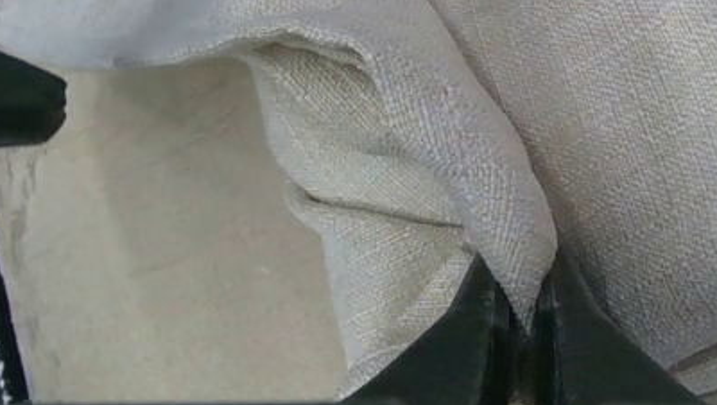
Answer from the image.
### The surface at 181,146 — depth (cm)?
24.6 cm

### depth from camera for the surface at 660,25
I need it in cm.
12.9 cm

### The surface at 499,146 is less than 16 cm from camera, true?
yes

### In this photo, does the surface at 0,169 lie less than 10 cm from the point the shot was taken from?
no

### Tell me the distance between the surface at 499,146 and the surface at 660,25. I need it in cm.
3.6 cm

### Let me know the depth of the surface at 515,307. I need it in cm.
11.2 cm

### does the surface at 603,83 sit further than 24 cm away from the lens
no

